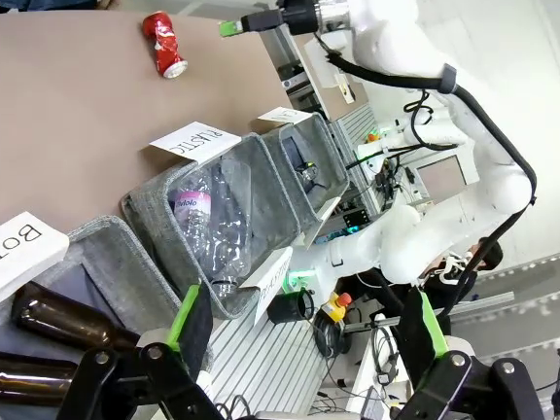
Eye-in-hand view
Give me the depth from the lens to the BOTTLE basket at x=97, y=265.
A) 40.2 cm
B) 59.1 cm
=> A
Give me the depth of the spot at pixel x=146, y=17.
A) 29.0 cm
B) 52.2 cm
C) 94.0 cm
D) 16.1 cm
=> B
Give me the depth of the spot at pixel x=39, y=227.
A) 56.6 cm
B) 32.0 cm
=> B
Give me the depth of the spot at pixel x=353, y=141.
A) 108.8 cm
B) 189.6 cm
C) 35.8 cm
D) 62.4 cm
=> B
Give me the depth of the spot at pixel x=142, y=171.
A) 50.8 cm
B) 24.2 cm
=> A
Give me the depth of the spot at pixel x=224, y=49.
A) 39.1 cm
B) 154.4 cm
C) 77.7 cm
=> C
